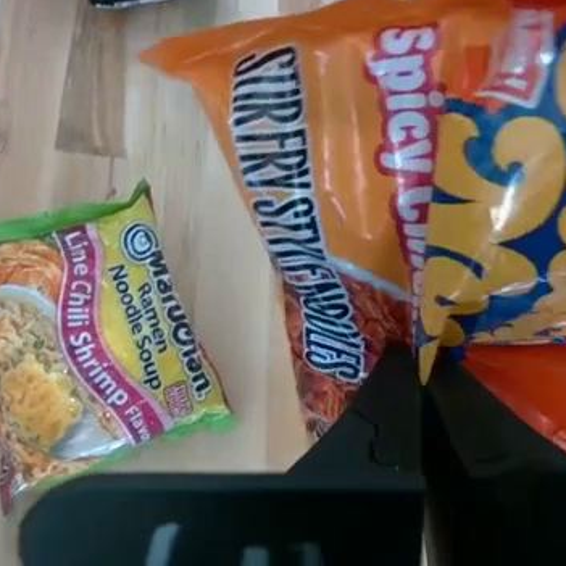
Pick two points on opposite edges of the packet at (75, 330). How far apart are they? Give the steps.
Real size ≈ 13.1 cm
Opposite edges: (39, 214), (114, 452)
Size in pixels = √((114 − 39)² + (452 − 214)²) = 250 px
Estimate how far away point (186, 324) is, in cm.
27.7
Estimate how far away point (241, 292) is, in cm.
32.3
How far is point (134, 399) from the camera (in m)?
0.254
